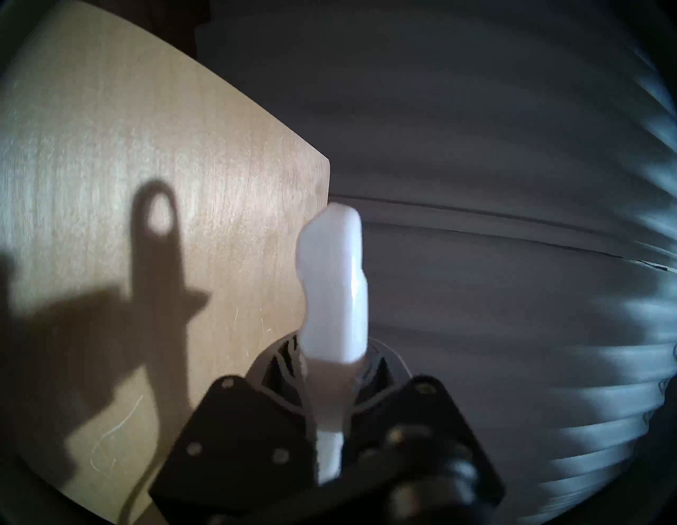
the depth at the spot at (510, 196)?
approx. 80.5 cm
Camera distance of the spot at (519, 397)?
approx. 96.9 cm
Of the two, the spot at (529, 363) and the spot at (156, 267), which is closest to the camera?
the spot at (156, 267)
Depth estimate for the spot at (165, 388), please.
approx. 10.9 cm
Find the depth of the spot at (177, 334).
approx. 11.6 cm
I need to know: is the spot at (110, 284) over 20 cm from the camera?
no
